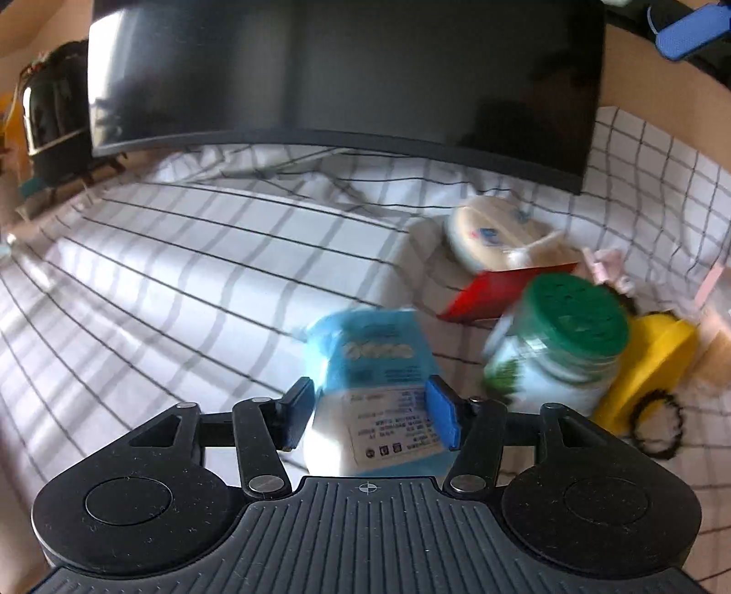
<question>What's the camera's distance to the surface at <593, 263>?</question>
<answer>Somewhere near 26.0 cm.</answer>
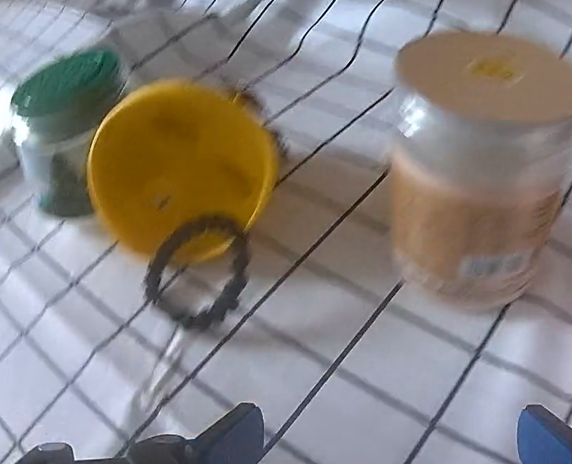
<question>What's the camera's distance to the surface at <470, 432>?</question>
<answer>Somewhere near 18.0 cm.</answer>
